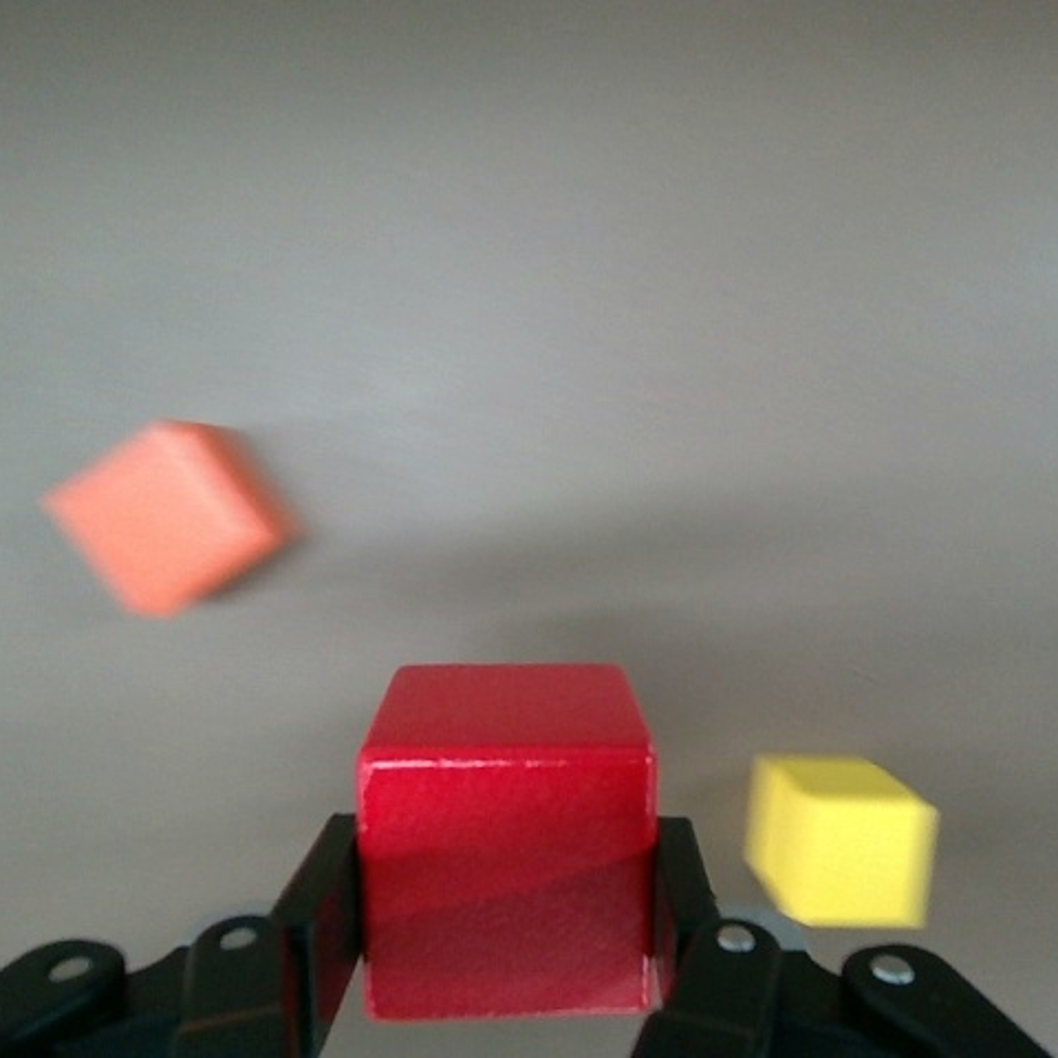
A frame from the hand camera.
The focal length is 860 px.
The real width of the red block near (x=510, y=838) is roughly 5.1 cm.
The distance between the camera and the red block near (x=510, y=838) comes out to 14.5 cm.
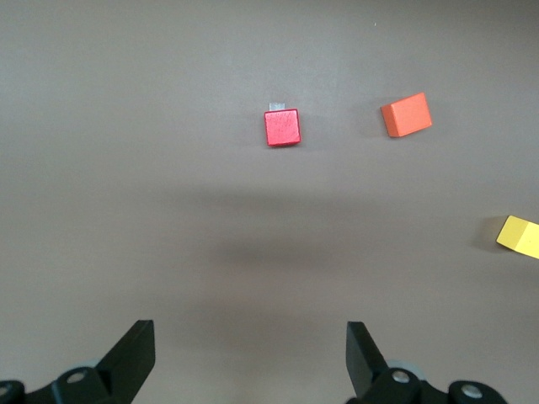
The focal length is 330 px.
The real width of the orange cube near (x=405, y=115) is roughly 6.4 cm.
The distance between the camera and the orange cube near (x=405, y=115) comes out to 46.7 cm.
